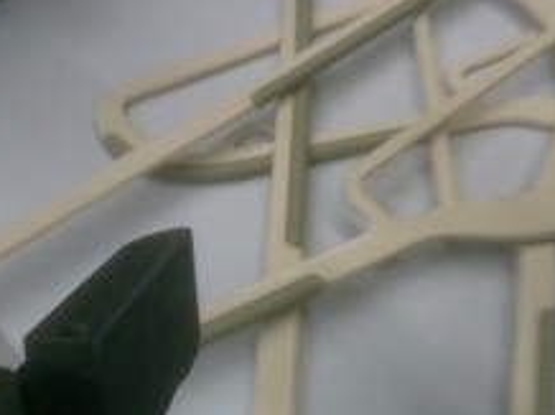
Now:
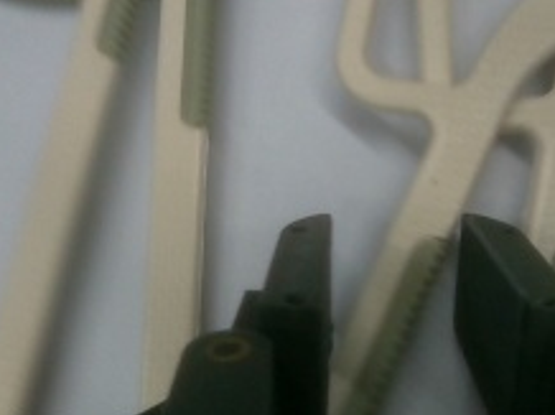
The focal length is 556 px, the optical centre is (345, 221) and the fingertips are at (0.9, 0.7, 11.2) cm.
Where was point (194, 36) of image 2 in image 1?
[293, 196]
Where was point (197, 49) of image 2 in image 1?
[295, 203]
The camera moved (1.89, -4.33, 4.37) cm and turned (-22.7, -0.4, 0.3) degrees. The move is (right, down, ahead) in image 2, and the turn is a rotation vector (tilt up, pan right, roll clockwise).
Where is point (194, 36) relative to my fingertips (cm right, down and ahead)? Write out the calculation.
Same point in image 1: (293, 196)
Lens distortion: small
With the camera's turn undone = (293, 196) rotated by (22.7, 0.4, -0.3) degrees = (291, -41)
Shift in x = 291 - 194 = 97 px
Pixels from centre = 291 - 345 = -54 px
Depth = (focal length * move right - pixels from centre * move ahead) / shift = (556 * 1.89 - (-54) * 4.37) / 97 = (1050.84 - (-235.98)) / 97 = 1286.82 / 97 = 13.3 cm
Right of the camera = (x - centre x) * depth / focal length = (194 - 345) * 13.3 / 556 = -3.6 cm
Down from the camera = (y - centre y) * depth / focal length = (36 - 221) * 13.3 / 556 = -4.4 cm
From the fingertips = (right, down, depth) - fingertips = (-3.6, -4.4, 13.3) - (0.9, 0.7, 11.2) = (-4.5, -5.1, 2.1) cm
Between the fingers? no
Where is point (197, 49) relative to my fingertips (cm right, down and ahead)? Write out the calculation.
Same point in image 1: (295, 203)
Lens distortion: small
With the camera's turn undone = (295, 203) rotated by (22.7, 0.4, -0.3) degrees = (293, -33)
Shift in x = 293 - 197 = 96 px
Pixels from centre = 293 - 345 = -52 px
Depth = (focal length * move right - pixels from centre * move ahead) / shift = (556 * 1.89 - (-52) * 4.37) / 96 = (1050.84 - (-227.24)) / 96 = 1278.08 / 96 = 13.3 cm
Right of the camera = (x - centre x) * depth / focal length = (197 - 345) * 13.3 / 556 = -3.5 cm
Down from the camera = (y - centre y) * depth / focal length = (49 - 221) * 13.3 / 556 = -4.1 cm
From the fingertips = (right, down, depth) - fingertips = (-3.5, -4.1, 13.3) - (0.9, 0.7, 11.2) = (-4.4, -4.8, 2.1) cm
Between the fingers? no
